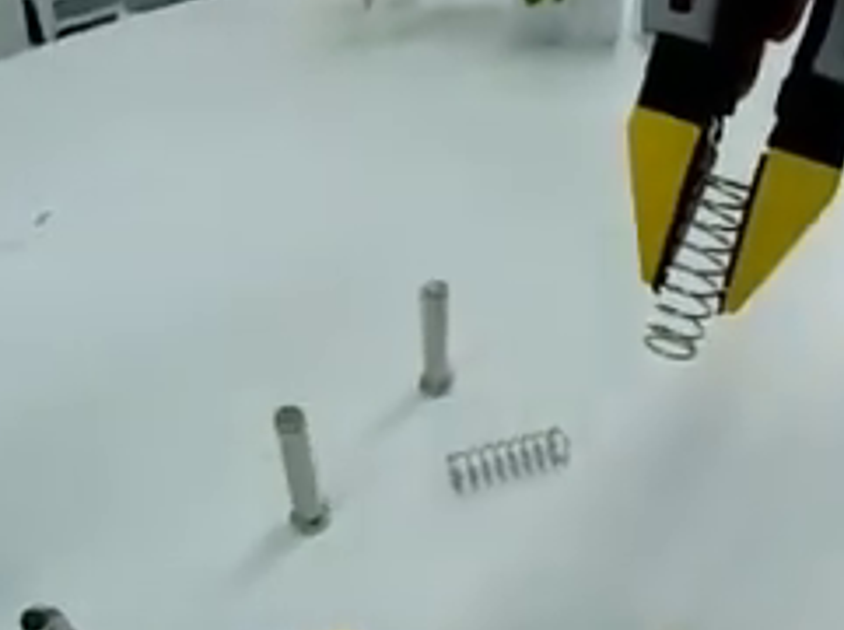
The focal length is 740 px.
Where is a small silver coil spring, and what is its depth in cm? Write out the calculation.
Position in the image: (544, 453)
Edge pixels: (448, 475), (567, 445)
Span in the image = √((567 - 448)² + (475 - 445)²) = 123 px
Actual span ≈ 5.4 cm
Depth = focal length · actual span / span in the image = 740 · 5.4 / 123 = 32.5 cm
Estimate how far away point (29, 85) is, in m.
0.748
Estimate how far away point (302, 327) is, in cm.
39.0
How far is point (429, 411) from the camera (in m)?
0.344
